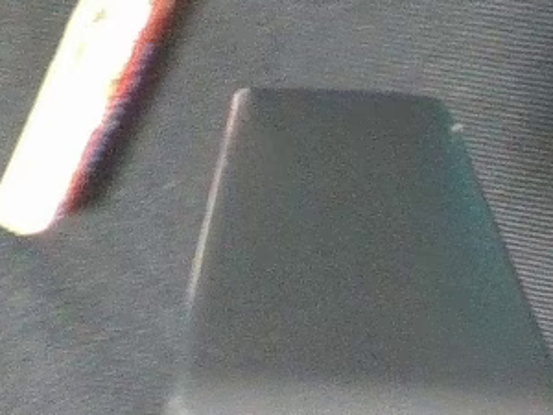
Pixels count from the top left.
Prompt: Depth of the spot at (253, 185) from the viewer?
Response: Approx. 13.5 cm.

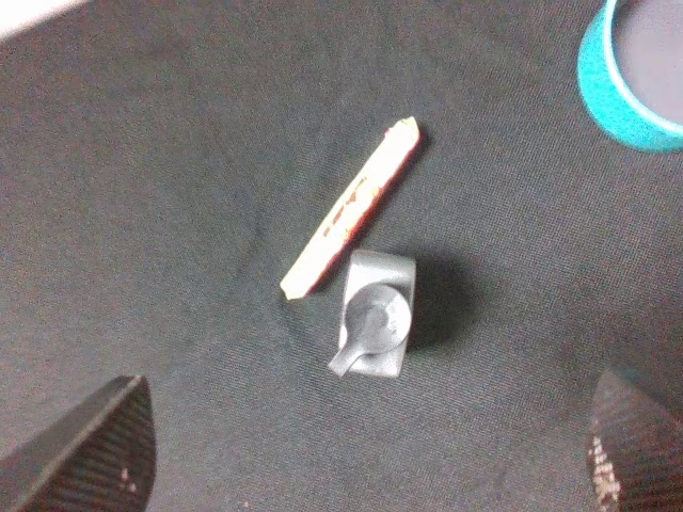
Prompt: Depth of the spot at (583, 138) from the viewer?
Response: Approx. 42.8 cm.

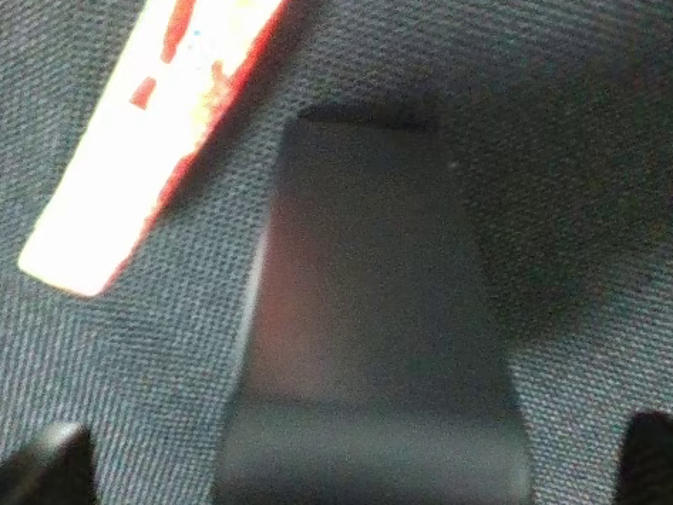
Prompt: Depth of the spot at (293, 326) from the viewer?
Response: Approx. 10.4 cm.

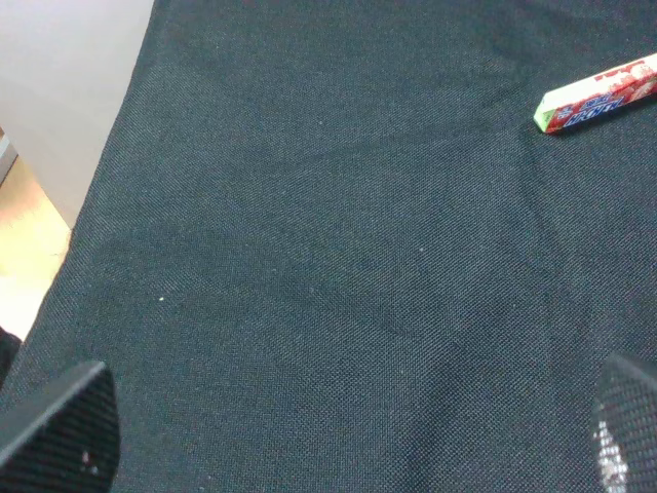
Prompt: Depth of the spot at (373, 471) from the viewer?
Response: Approx. 34.4 cm.

